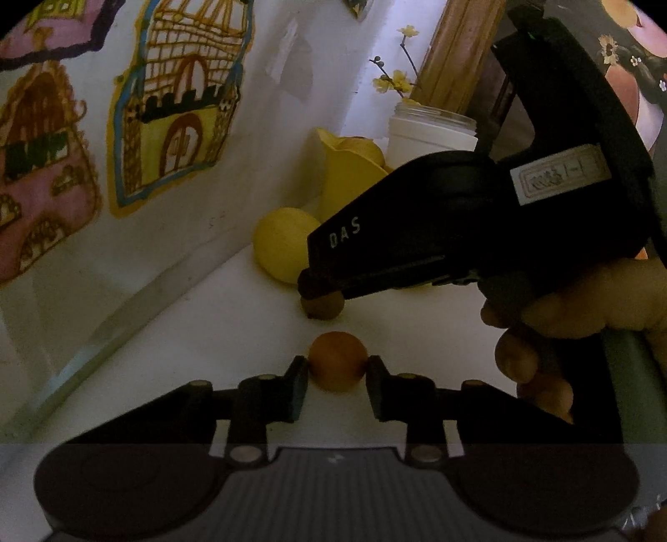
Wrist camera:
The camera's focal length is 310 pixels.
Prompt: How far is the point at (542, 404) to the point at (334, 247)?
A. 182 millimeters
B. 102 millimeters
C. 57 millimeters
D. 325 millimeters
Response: B.

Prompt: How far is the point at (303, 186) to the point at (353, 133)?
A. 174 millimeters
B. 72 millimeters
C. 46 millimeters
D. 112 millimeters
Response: D.

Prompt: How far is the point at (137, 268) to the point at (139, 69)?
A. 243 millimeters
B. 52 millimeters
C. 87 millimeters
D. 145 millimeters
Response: C.

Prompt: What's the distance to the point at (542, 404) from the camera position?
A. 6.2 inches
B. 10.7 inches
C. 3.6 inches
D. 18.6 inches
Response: C.

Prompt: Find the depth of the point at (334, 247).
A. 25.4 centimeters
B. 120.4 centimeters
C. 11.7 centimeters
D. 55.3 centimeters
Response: C.

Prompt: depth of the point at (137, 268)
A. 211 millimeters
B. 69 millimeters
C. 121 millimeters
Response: C.

